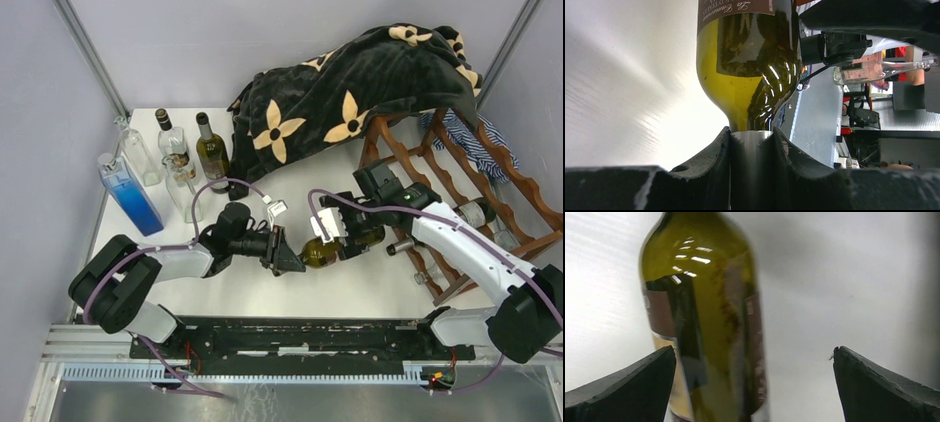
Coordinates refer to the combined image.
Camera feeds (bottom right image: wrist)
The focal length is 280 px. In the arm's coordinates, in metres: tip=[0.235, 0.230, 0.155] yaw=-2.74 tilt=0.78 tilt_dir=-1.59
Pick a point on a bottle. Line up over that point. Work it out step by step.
Bottle: at (705, 332)
Spot straight below the gripper: (744, 344)
Gap right in the picture ≈ -0.022 m
Gap up in the picture ≈ 0.008 m
Picture right, in the arm's axes = (cos(yaw), sin(yaw)) = (cos(-2.74), sin(-2.74)) = (-0.920, -0.391)
Picture up, in the arm's axes = (-sin(yaw), cos(yaw)) = (0.391, -0.920)
Move = gap right · picture right + gap up · picture up = -0.022 · (-0.920, -0.391) + 0.008 · (0.391, -0.920) = (0.023, 0.001) m
New position = tip + move = (0.235, 0.230) + (0.023, 0.001) = (0.258, 0.231) m
Length of the move = √(0.023² + 0.001²) = 0.023 m
Lined up before moving (within 0.02 m)? 0.023 ≥ 0.02, so no
